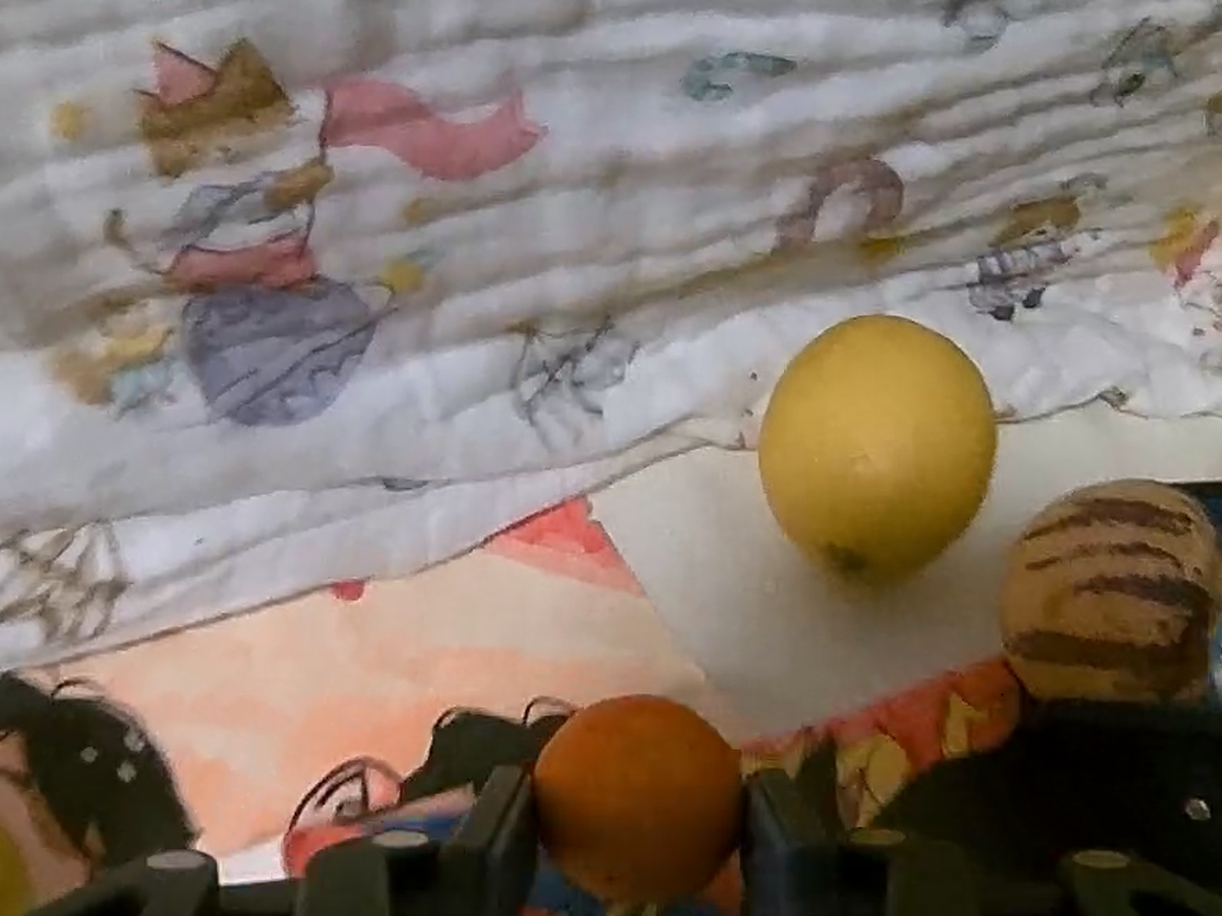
The lemon near (879, 431) has a width of 0.052 meters.
The lemon near (879, 431) and the striped brown fruit near (1118, 581) sit about 0.064 meters from each other.
Of the small orange fruit near (640, 788) and the lemon near (879, 431), the one sitting further away is the lemon.
Along the camera's viewing axis, the striped brown fruit near (1118, 581) is 0.169 meters out.
